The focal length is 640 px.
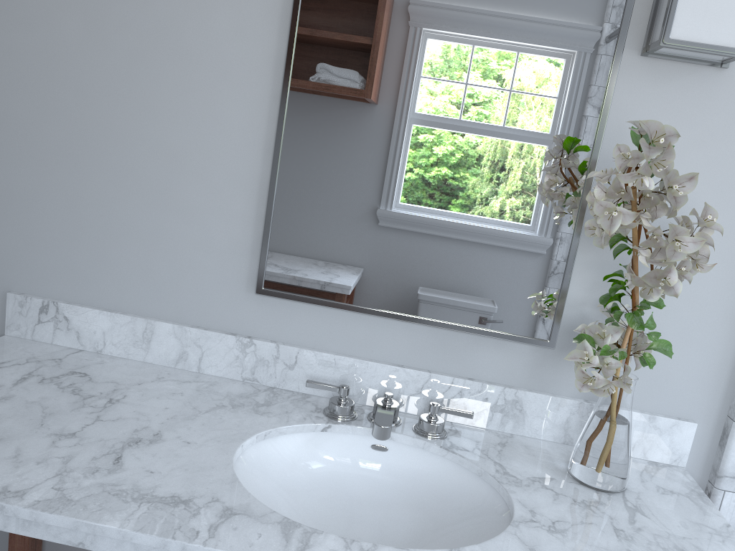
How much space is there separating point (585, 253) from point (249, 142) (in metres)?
0.79

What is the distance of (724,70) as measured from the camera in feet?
4.30

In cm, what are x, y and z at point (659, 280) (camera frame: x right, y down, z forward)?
(53, 1, 116)

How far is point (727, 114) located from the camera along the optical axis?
4.35 feet

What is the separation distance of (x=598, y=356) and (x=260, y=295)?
76 cm

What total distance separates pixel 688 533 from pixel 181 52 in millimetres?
1424

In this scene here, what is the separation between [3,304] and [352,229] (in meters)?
0.90

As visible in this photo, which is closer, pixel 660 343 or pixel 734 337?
pixel 660 343

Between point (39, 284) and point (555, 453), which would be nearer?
point (555, 453)

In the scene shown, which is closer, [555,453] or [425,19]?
[425,19]

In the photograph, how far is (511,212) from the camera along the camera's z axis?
1384 mm

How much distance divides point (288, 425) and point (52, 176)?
82cm

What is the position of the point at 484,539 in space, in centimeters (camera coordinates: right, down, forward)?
(21, 48, 116)

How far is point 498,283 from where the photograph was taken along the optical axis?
4.64 ft

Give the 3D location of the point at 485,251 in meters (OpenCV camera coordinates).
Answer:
(0.26, -0.05, 1.41)

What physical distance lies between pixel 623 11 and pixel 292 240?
0.84m

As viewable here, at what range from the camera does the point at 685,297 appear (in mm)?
1403

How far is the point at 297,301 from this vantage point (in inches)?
57.9

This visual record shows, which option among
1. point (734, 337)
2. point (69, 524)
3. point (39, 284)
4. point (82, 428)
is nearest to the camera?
point (69, 524)

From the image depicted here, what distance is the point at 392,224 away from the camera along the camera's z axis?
1.42m

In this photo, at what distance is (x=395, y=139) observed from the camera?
1382 mm

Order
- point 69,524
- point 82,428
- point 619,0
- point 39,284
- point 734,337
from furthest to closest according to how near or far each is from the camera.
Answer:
point 39,284
point 734,337
point 619,0
point 82,428
point 69,524

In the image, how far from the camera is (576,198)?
4.48 feet
